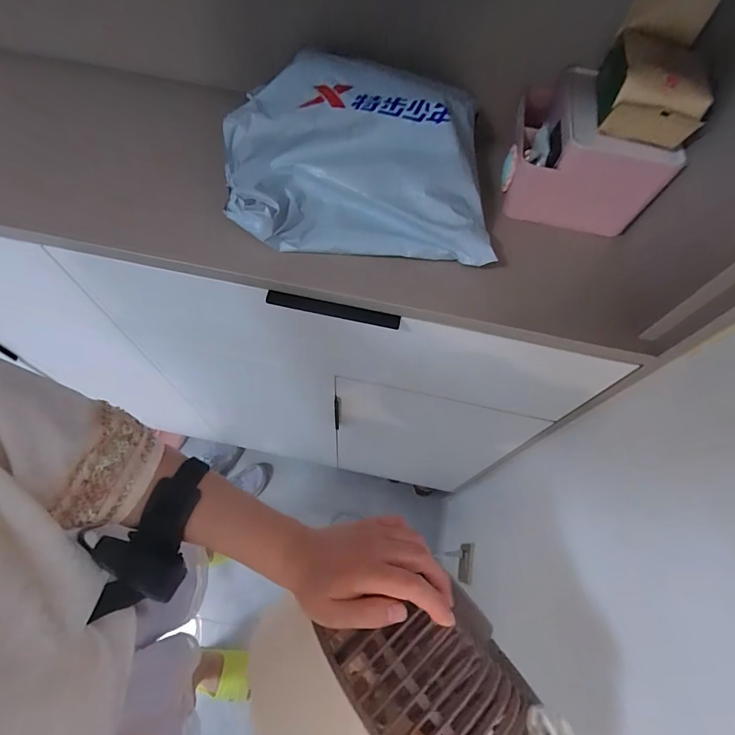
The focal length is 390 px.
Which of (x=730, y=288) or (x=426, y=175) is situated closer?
(x=730, y=288)

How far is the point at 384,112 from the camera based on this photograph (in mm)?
432

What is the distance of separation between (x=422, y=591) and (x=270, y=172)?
0.43 metres

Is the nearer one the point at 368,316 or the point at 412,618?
the point at 412,618

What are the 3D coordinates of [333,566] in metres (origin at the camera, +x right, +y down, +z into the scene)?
(-0.028, 0.160, 0.315)

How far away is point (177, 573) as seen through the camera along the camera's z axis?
12.74 inches

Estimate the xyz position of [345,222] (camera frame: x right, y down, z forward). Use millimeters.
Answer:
(-25, -163, 443)

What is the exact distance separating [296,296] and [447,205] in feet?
0.62

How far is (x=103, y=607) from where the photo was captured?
0.35 metres

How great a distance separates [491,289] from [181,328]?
0.44 m

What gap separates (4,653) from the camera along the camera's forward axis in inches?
8.68

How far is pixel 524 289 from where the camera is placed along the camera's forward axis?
17.80 inches

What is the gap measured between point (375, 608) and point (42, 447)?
0.27 metres

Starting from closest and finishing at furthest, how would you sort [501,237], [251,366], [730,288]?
[730,288] → [501,237] → [251,366]

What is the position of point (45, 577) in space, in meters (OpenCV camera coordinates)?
(-0.213, 0.139, 0.260)

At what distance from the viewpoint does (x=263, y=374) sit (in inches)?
26.59

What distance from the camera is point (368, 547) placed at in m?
0.32

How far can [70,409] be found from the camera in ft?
0.94

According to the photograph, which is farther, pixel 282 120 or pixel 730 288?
pixel 282 120

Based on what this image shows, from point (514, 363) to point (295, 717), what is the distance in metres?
0.41

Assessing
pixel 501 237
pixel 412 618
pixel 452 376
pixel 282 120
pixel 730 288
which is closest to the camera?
pixel 412 618

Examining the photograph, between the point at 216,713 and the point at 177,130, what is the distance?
1442 mm

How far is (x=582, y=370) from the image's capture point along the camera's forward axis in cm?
46.4
